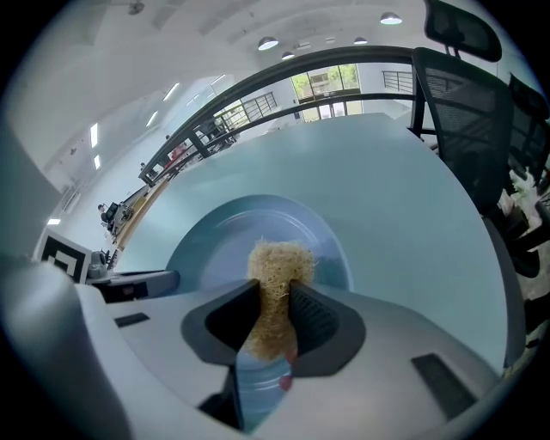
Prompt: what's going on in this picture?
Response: a gripper is holding a tan, rough-textured sponge over a blue plate on a pale table in a big bright room.

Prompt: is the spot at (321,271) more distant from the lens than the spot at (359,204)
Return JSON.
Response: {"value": false}

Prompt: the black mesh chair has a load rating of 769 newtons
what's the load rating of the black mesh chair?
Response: 769 newtons

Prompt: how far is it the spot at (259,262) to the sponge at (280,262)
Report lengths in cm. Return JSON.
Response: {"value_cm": 1.9}

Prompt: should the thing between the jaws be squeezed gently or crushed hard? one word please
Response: gently

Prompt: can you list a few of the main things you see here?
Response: sponge, plate, table, railing

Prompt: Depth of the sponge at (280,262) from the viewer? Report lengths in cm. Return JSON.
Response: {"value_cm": 10.7}

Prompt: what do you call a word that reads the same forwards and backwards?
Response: a palindrome

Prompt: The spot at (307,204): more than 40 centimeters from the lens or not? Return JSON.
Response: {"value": false}

